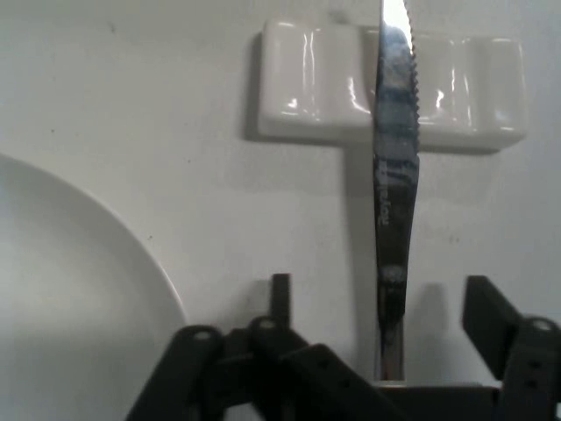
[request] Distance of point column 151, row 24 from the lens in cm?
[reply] 20.3cm
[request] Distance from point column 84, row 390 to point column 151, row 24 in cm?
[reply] 13.6cm
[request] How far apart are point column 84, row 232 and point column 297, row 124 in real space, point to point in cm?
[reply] 8.3cm
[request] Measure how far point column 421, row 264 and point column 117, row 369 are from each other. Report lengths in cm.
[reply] 11.8cm
